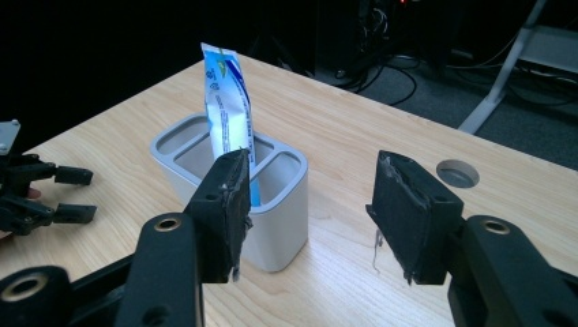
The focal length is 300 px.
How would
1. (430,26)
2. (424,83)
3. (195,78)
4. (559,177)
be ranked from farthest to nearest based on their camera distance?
(424,83) > (430,26) > (195,78) > (559,177)

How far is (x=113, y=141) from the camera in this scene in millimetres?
472

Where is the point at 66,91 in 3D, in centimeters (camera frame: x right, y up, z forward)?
(-54.4, 17.5, 71.9)

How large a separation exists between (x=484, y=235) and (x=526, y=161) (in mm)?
410

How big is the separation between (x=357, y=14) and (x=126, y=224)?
147.8cm

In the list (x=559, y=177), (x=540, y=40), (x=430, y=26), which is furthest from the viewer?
(x=430, y=26)

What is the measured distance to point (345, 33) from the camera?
1540 mm

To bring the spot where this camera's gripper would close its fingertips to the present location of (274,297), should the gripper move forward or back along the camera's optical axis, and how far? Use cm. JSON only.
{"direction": "forward", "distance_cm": 17.1}

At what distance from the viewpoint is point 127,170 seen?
0.42m

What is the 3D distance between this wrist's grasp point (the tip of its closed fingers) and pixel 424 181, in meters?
0.04

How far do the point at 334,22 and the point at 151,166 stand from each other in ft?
4.56

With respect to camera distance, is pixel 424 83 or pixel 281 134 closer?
pixel 281 134

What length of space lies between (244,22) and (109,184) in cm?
118.9

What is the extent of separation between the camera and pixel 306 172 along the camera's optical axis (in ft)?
0.79

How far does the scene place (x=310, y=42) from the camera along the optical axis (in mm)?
1585

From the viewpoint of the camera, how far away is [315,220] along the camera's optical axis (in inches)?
13.41

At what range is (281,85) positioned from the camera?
0.55 meters

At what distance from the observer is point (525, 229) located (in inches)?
12.27

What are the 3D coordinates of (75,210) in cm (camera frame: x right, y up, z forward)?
(-24.5, -5.5, 33.9)

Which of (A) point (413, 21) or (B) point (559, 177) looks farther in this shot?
(A) point (413, 21)

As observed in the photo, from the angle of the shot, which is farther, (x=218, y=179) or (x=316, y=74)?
(x=316, y=74)

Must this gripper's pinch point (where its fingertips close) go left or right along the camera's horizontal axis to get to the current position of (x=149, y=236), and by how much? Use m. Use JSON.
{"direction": "left", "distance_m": 0.039}

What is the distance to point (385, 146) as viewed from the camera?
1.367ft

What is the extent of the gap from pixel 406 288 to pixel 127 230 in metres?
0.32

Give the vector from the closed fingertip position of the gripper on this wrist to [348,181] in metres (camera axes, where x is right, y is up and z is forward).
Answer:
(0.067, -0.017, 0.264)

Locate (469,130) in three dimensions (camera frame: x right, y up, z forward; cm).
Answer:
(81.4, 14.9, 132.4)

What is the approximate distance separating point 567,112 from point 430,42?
2.418 feet
